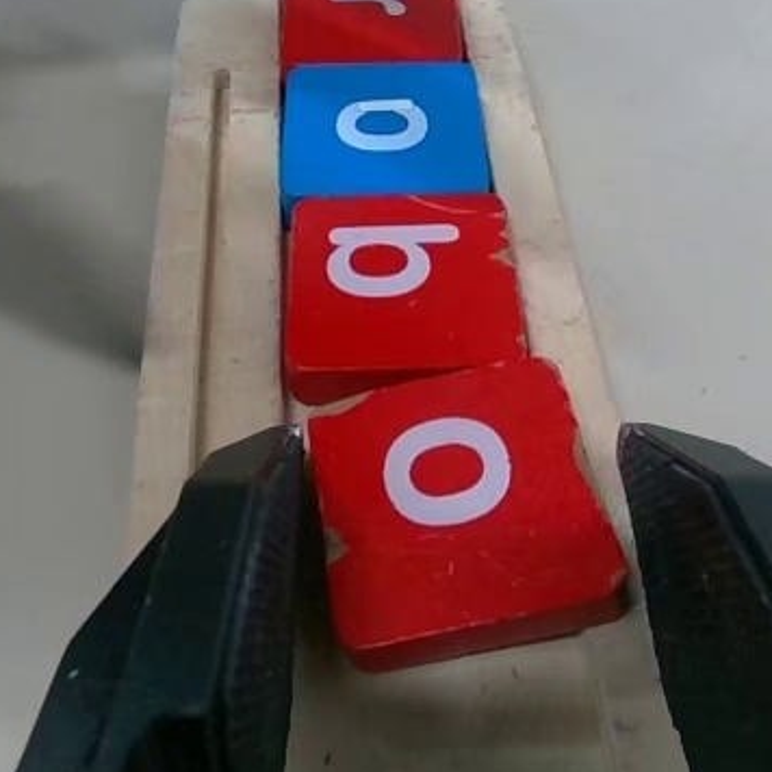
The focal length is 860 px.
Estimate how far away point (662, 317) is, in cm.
12.3
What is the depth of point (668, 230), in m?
0.133
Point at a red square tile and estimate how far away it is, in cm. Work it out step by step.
Pixel: (343, 9)
Edge pixels: (282, 20), (455, 6)
Apparent span = sqrt((455 - 282)^2 + (20 - 6)^2) = 174 px
Real span: about 3.0 cm
Depth = focal length * real span / apparent span = 860 * 3.0 / 174 = 14.8 cm
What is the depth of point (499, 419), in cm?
10.0
